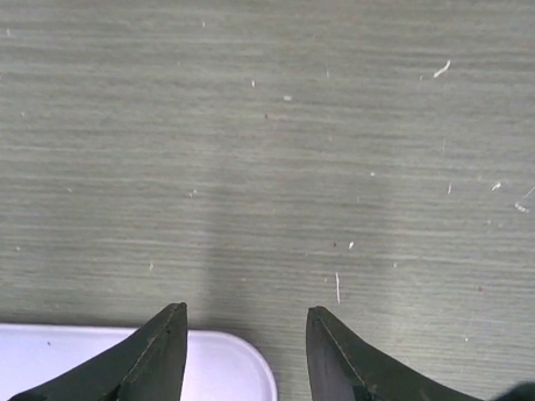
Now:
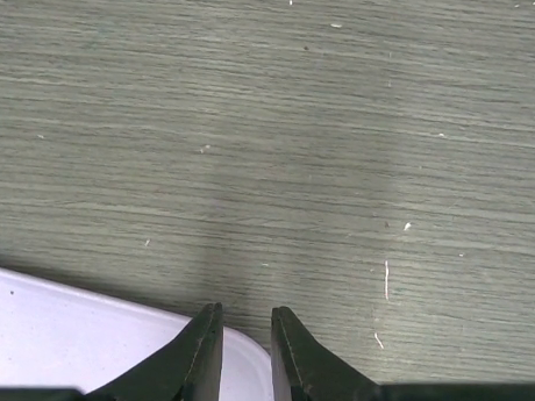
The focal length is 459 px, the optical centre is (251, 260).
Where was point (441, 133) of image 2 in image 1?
[372, 172]
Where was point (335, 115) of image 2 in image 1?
[290, 164]
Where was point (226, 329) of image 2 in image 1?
[210, 332]
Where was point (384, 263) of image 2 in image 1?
[335, 274]
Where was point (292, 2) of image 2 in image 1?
[254, 83]
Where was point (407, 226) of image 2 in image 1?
[351, 244]
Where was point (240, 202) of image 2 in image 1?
[221, 233]
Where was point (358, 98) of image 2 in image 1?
[307, 150]
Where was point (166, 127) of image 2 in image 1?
[164, 178]
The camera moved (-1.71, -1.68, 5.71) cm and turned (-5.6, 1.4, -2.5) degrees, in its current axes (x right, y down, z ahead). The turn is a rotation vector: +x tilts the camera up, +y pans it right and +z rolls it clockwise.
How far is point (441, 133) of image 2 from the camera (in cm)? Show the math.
Match in image 1: (372, 172)
Lens distortion: small
Without the rotation = (372, 172) rotated by (5.6, -1.4, 2.5) degrees = (368, 130)
Disparity in x = 368 - 441 = -73 px
Pixels from centre = 368 - 251 = 117 px
Depth = (focal length * move right - pixels from centre * move ahead) / disparity = (459 * (-1.71) - 117 * 5.71) / (-73) = (-784.89 - 668.07) / (-73) = -1452.96 / (-73) = 19.9 cm
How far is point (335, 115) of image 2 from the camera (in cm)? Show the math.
Match in image 1: (290, 164)
Lens distortion: small
Without the rotation = (290, 164) rotated by (5.6, -1.4, 2.5) degrees = (285, 118)
Disparity in x = 285 - 335 = -50 px
Pixels from centre = 285 - 251 = 34 px
Depth = (focal length * move right - pixels from centre * move ahead) / disparity = (459 * (-1.71) - 34 * 5.71) / (-50) = (-784.89 - 194.14) / (-50) = -979.03 / (-50) = 19.6 cm
